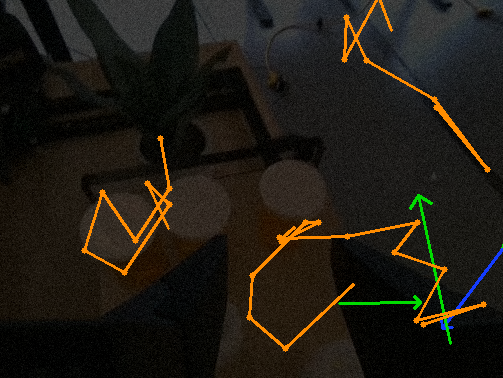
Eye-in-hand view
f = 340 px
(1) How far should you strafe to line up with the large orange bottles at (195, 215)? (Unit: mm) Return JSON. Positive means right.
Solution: {"right_mm": -46}
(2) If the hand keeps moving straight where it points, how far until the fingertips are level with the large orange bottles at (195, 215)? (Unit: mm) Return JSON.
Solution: {"estimate_mm": 97}
